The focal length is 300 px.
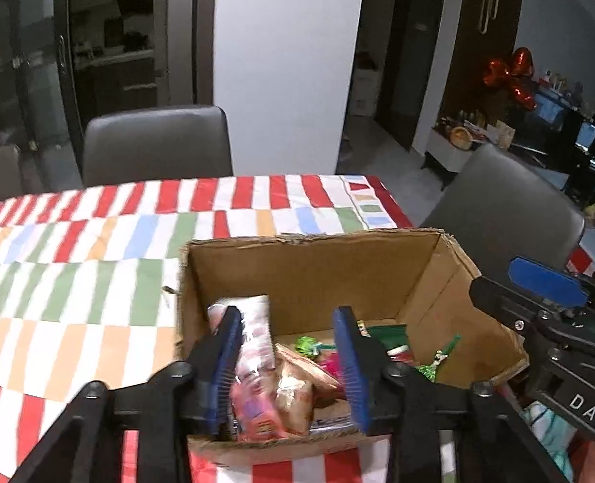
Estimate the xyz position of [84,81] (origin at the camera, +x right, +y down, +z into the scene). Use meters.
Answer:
(-2.292, -1.734, 2.232)

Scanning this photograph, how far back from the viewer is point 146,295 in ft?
1.12

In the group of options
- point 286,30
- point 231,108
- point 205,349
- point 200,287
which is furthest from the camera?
point 231,108

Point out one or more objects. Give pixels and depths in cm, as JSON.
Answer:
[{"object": "open cardboard box", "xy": [306, 268], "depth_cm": 24.9}]

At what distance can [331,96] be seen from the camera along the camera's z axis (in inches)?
47.68

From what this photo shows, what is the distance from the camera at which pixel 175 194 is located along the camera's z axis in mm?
509

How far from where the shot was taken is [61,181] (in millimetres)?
1329

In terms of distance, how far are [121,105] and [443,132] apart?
3234 mm

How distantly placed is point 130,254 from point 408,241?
372mm

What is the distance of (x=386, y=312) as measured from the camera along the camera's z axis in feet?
1.08

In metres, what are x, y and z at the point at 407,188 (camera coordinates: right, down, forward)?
(0.837, -0.399, 2.118)

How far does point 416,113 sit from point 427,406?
2950 millimetres

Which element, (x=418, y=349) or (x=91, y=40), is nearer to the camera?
(x=418, y=349)

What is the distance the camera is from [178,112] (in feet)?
1.95

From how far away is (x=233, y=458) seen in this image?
0.15m

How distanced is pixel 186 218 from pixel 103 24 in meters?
3.60

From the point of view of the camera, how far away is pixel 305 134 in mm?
1323

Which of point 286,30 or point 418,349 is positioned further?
point 286,30
